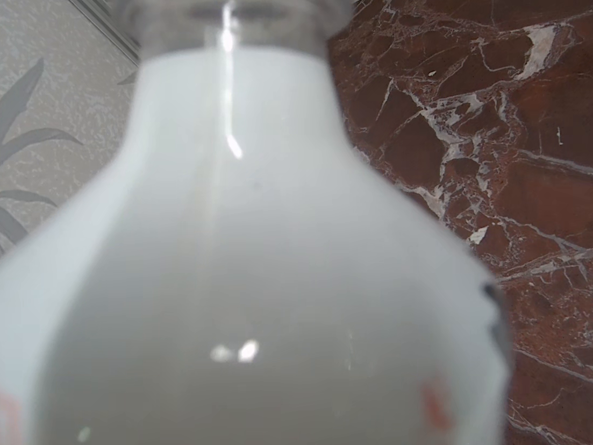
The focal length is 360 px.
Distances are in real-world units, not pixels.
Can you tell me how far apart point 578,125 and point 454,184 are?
98 mm

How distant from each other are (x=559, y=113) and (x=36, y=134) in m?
0.704

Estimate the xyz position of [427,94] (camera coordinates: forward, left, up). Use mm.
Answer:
(432, -140, 132)

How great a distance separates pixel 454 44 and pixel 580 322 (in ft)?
0.995

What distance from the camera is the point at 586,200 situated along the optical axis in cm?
30.9

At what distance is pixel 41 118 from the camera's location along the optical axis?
57.7 cm

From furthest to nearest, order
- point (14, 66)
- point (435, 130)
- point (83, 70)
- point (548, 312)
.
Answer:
1. point (83, 70)
2. point (14, 66)
3. point (435, 130)
4. point (548, 312)

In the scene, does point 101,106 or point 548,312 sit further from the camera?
point 101,106

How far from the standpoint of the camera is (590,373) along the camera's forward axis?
262 mm

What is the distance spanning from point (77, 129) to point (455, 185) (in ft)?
2.067

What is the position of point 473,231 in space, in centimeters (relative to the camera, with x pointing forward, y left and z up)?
(34.0, -14.9, -0.8)

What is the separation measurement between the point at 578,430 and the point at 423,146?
253 mm

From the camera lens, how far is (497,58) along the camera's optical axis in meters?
0.408

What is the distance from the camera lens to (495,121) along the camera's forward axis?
377 mm

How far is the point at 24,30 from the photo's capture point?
22.55 inches

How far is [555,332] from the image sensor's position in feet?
0.920

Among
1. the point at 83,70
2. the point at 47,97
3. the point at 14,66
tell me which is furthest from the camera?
the point at 83,70

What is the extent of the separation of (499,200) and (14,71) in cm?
71.0

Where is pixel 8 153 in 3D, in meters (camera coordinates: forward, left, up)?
(0.523, 0.463, 0.105)

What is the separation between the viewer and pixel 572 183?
0.320 metres

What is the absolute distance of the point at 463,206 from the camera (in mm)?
354

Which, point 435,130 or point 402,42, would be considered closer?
point 435,130

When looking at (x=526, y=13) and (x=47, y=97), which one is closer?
(x=526, y=13)
